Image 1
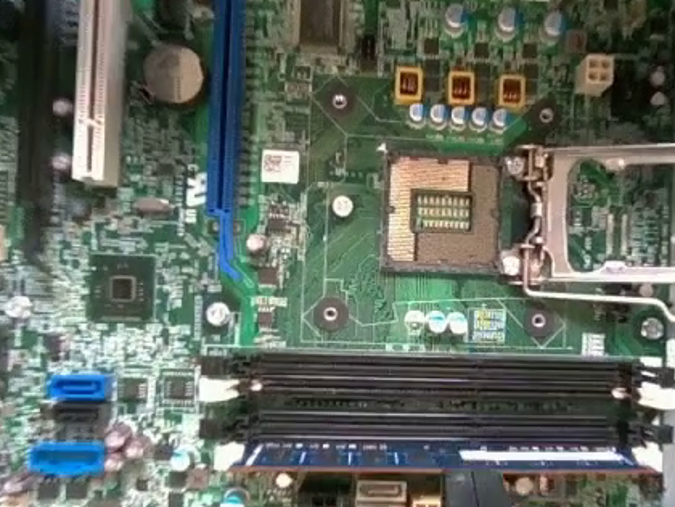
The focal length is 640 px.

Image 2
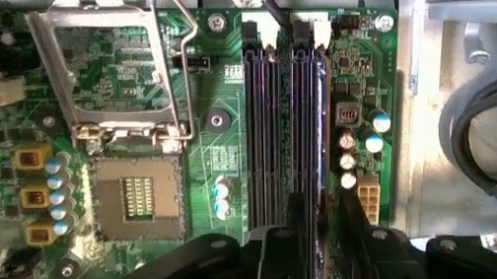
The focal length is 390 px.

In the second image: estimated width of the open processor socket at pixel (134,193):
4.0 cm.
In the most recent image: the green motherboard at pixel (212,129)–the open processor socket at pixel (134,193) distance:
4.8 cm.
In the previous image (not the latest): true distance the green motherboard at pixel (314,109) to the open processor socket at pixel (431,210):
5.5 cm.
